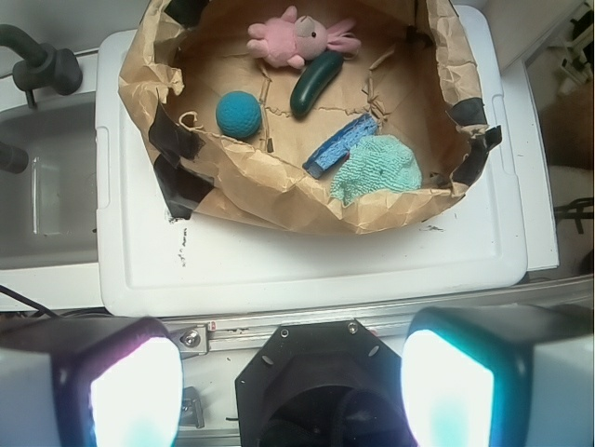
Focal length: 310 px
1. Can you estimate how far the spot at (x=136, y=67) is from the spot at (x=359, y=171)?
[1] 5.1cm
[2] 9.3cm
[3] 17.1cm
3
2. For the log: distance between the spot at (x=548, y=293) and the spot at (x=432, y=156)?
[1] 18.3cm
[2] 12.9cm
1
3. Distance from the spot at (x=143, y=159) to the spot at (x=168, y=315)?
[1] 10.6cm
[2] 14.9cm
2
